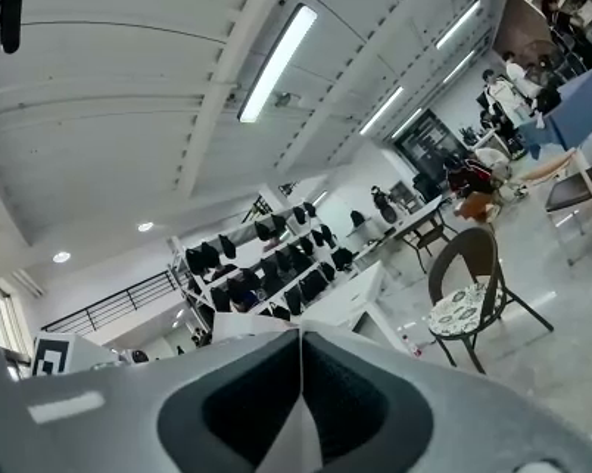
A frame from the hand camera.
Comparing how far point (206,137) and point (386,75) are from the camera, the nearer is point (206,137).
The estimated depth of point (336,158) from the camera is 16 feet.
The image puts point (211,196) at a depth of 10 feet.
